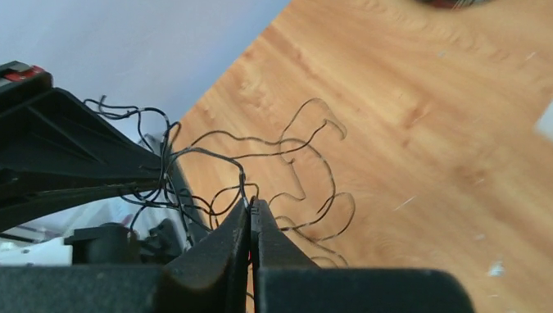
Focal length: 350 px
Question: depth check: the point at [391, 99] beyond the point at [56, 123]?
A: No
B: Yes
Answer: B

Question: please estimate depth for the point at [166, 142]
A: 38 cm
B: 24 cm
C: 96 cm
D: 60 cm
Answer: D

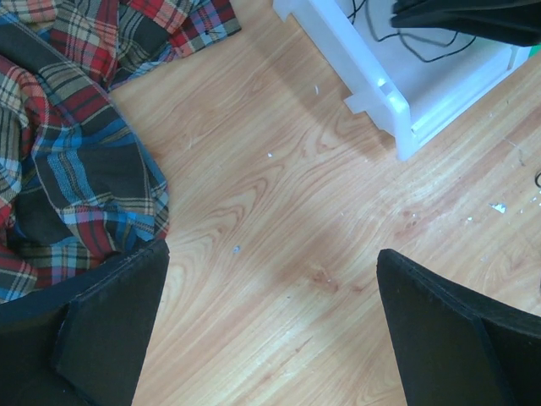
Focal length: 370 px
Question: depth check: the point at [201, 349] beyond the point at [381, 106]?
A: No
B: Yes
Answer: B

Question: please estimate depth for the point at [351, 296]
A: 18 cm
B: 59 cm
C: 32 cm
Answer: C

